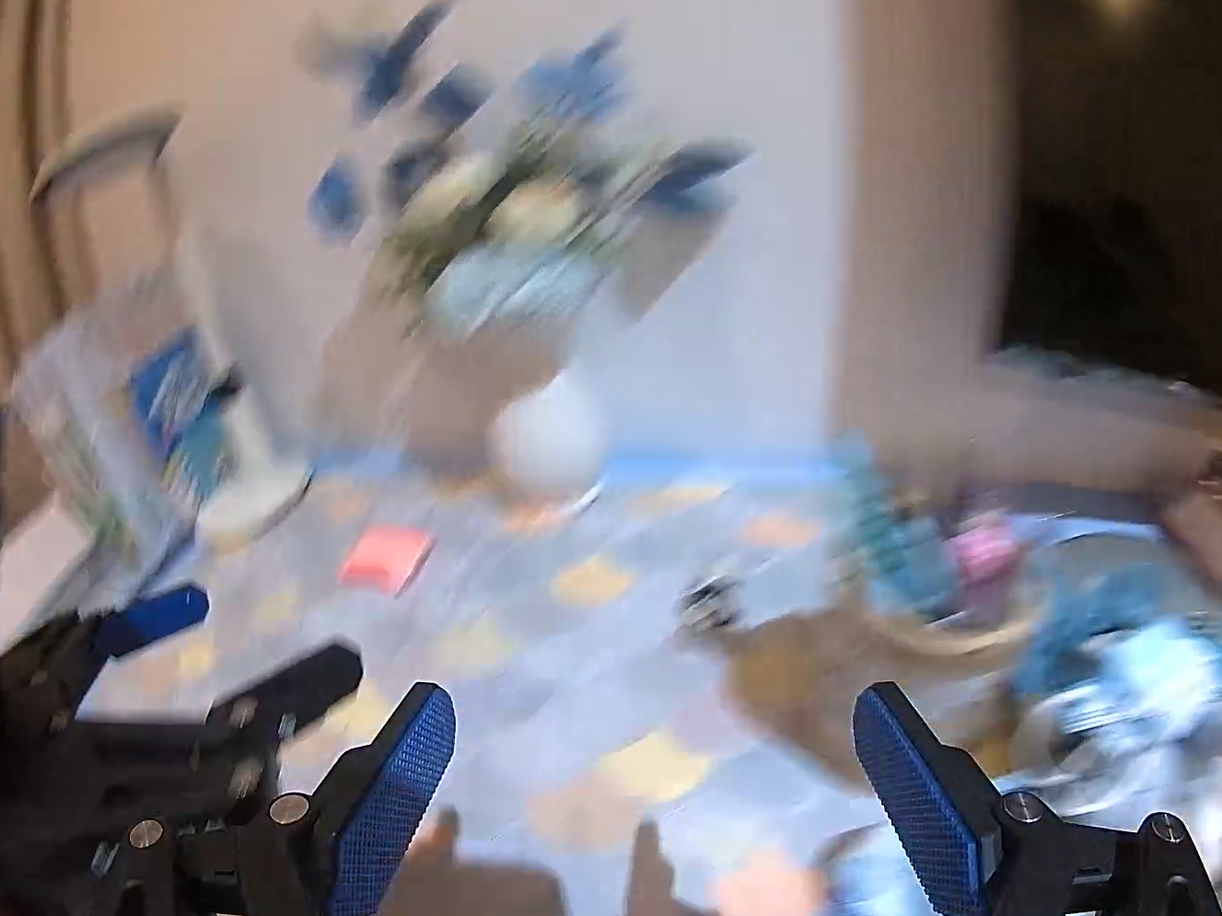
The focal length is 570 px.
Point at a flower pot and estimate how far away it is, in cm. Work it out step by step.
Location: (548, 436)
Endpoints: (501, 475), (601, 412)
Span in pixels = sqrt((601 - 501)^2 + (475 - 412)^2) = 118 px
Actual span ≈ 9.2 cm
Distance from the camera = focal length * actual span / span in pixels = 570 * 9.2 / 118 = 44.4 cm
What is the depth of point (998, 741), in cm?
25.9
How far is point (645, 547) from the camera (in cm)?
41.4
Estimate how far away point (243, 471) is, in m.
0.534
